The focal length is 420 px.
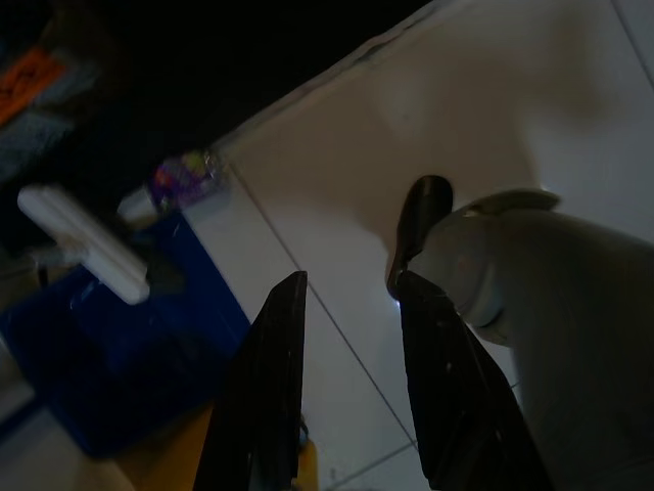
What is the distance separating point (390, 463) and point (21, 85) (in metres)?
0.74

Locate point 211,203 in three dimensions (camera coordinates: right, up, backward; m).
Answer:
(-0.175, 0.061, -0.609)

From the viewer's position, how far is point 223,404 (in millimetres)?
72

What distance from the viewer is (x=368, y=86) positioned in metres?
0.58

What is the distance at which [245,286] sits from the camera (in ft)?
2.10

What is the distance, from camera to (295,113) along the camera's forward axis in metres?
0.59

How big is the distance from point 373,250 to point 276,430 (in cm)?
57.3

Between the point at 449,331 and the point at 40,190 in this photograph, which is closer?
the point at 449,331

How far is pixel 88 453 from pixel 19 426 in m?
0.10

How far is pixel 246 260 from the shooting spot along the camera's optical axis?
0.63 meters

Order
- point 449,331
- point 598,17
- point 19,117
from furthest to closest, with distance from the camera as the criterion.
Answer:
1. point 598,17
2. point 19,117
3. point 449,331

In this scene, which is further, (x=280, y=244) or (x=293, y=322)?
(x=280, y=244)

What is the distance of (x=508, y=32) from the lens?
1.871 feet

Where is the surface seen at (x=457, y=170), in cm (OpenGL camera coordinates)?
(18.5, 10.9, -60.9)

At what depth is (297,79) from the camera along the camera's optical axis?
580 mm

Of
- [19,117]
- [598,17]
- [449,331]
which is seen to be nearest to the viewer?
[449,331]

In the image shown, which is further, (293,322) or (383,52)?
(383,52)

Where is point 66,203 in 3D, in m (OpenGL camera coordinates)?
(-0.331, 0.052, -0.520)

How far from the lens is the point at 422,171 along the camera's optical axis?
0.61 m

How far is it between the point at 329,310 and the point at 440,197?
240 millimetres

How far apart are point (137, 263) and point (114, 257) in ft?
0.09

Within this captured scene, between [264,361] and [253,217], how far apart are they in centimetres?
55.5

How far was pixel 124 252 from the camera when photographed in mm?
528
